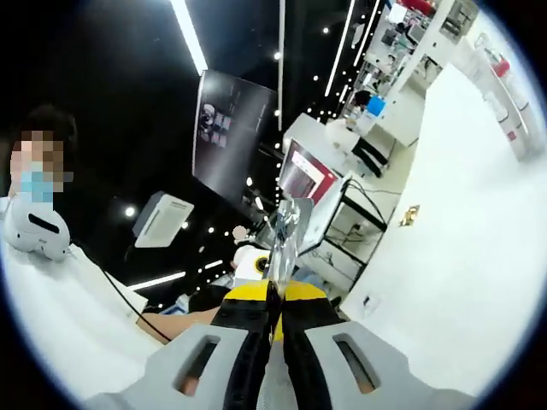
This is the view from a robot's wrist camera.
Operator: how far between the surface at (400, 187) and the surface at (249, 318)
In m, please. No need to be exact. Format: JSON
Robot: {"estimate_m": 2.7}
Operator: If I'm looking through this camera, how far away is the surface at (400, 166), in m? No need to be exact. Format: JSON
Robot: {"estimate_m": 2.5}
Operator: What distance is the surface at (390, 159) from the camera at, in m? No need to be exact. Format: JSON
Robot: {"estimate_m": 3.1}
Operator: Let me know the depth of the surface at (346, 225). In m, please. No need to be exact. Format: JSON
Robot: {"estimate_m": 2.2}
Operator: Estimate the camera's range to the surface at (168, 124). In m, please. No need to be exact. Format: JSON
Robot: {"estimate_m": 1.8}
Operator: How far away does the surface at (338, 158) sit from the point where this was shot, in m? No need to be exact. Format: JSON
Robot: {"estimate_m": 4.4}
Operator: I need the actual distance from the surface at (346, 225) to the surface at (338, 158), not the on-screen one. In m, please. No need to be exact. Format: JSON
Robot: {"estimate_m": 2.7}
